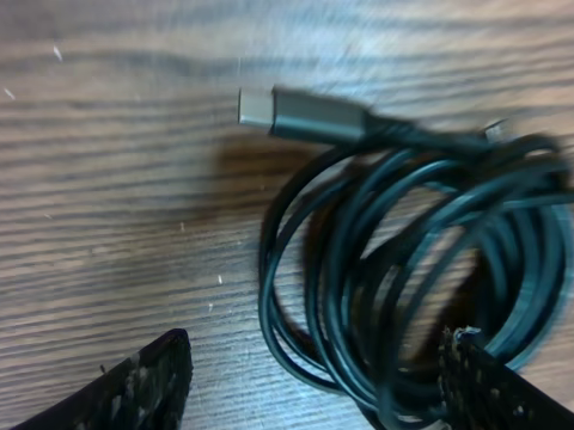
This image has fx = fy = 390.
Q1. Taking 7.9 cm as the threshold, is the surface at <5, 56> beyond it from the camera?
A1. yes

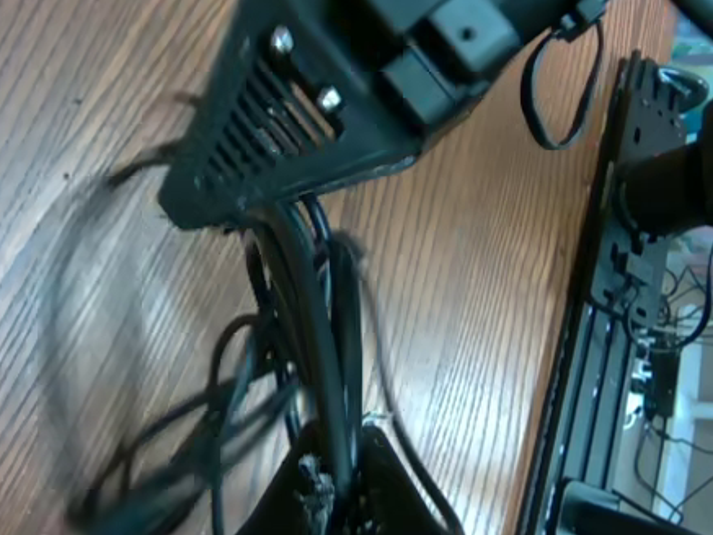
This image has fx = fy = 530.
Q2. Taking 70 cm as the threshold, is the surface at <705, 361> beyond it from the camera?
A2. yes

